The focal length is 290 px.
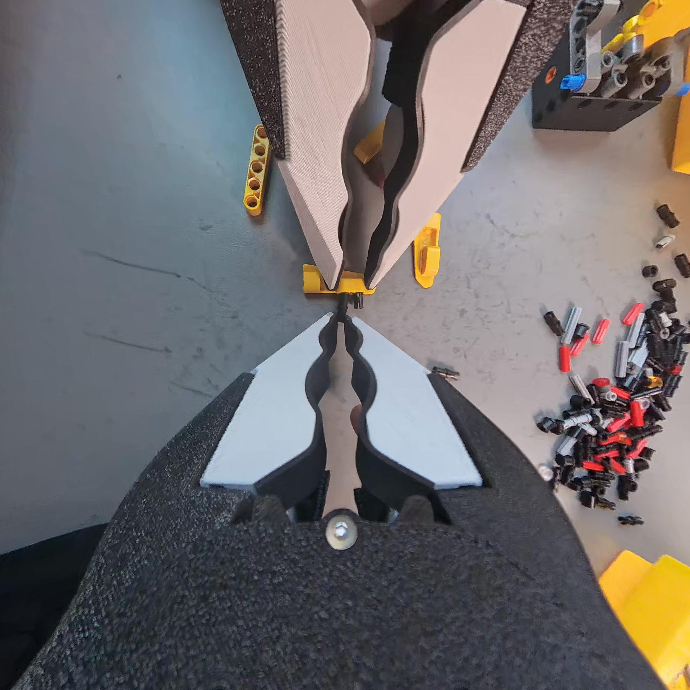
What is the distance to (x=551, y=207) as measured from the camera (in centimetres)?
17.4

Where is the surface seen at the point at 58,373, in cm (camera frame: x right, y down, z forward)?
(-13.3, 1.3, 13.5)

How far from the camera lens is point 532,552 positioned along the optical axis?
5.2 centimetres

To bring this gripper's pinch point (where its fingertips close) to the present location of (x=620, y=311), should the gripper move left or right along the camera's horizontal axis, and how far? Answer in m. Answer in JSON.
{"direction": "right", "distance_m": 0.179}

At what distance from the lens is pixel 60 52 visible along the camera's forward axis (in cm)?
12.6

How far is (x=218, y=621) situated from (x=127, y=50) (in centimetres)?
20.9

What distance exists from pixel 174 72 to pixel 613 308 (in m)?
0.278

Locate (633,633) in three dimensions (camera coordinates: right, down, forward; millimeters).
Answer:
(160, 160, 161)

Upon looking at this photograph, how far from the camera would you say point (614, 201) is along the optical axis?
0.594 feet

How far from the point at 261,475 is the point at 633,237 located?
25.6 cm

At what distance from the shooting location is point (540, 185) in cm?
17.2

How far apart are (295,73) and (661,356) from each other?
0.261m

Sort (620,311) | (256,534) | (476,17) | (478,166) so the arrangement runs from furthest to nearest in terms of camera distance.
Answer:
(620,311)
(478,166)
(476,17)
(256,534)

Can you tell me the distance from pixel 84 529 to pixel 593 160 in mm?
345

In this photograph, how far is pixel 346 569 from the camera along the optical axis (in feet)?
0.156

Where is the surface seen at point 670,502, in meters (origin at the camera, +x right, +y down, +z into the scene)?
(0.234, 0.114, 0.209)

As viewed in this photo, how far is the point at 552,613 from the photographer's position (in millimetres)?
43

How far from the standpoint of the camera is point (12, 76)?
123 mm

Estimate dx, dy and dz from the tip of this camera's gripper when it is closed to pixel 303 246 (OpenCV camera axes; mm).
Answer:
(-21, -37, -2)

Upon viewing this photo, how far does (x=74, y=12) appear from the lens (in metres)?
0.126

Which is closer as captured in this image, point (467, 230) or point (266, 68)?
point (266, 68)

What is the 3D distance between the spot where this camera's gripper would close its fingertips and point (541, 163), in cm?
14.9

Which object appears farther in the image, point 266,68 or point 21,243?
point 21,243

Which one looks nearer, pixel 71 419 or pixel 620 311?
pixel 71 419

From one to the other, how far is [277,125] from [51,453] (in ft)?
0.569

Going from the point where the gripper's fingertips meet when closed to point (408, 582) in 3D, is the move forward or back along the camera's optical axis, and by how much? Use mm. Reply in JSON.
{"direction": "back", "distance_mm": 107}

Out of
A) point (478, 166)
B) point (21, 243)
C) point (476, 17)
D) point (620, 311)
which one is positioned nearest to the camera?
point (476, 17)
